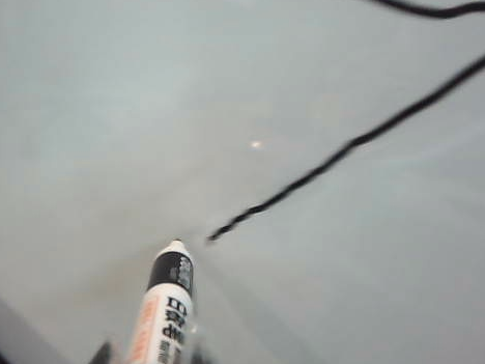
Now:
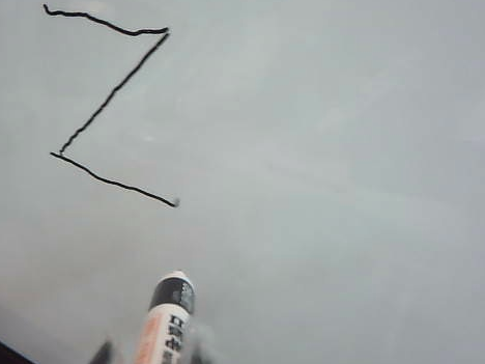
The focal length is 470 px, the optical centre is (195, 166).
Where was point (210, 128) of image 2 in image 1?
out of view
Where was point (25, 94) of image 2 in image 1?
[163, 135]
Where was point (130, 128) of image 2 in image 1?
[390, 226]
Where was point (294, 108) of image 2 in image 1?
out of view
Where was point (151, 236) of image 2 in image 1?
out of view
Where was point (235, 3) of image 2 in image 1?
out of view
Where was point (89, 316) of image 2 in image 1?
out of view
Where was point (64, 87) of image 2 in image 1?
[241, 128]
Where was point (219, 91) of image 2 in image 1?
out of view
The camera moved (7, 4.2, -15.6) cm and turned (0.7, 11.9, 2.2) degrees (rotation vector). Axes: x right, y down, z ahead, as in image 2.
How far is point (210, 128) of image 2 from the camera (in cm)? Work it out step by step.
Match in image 1: out of view, so can't triangulate
Depth by eye ≈ 27.4 cm
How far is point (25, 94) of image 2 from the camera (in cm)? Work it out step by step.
Match in image 1: (163, 135)
Lens distortion: small
Corrected for the turn = (163, 135) rotated by (-0.7, -11.9, -2.2) degrees = (61, 143)
Disparity in y = 143 − 94 = 49 px
Pixels from centre = 143 − 166 = -23 px
Depth = (focal length × move down − pixels from centre × move ahead) ÷ disparity = (470 × 4.2 − (-23) × (-15.6)) ÷ 49 = (1974 − 358.8) ÷ 49 = 1615.2 ÷ 49 = 33.0 cm
